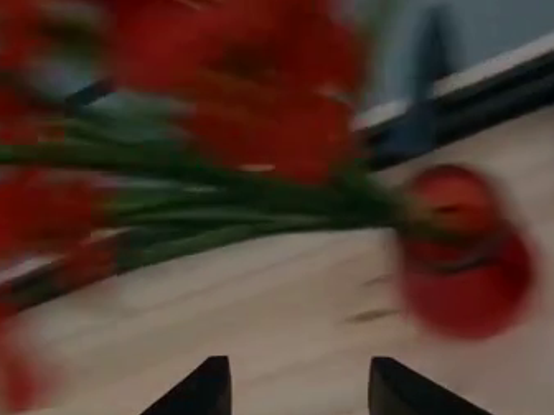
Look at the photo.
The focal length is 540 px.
Q1. How far apart sideways are the gripper tips and the red vase @ (464, 265), and in what direction, in m?
A1. right by 0.085

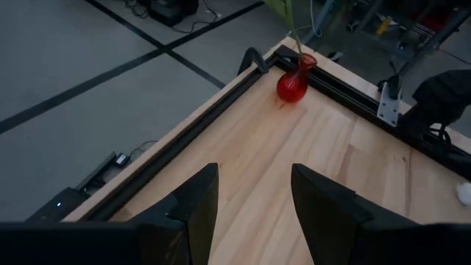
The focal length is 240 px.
Q2. How far apart sideways are the gripper tips and the black frame rail @ (185, 136), and in what direction, in m?
A2. left by 0.100

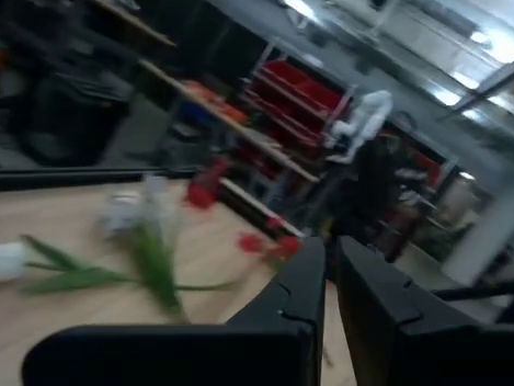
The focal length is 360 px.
Q3. How far apart sideways are the gripper tips and the lavender spray, and in what direction, in m?
A3. left by 0.214

